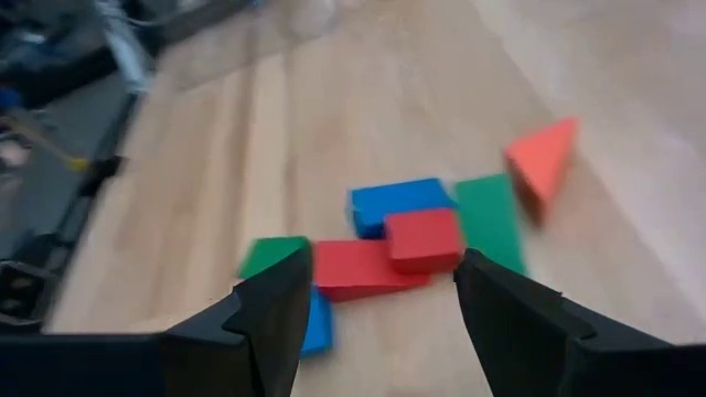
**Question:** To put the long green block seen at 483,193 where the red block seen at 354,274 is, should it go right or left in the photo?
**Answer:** Left

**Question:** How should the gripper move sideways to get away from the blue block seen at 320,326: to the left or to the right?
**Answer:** Right

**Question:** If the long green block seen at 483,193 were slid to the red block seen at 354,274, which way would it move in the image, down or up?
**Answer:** Down

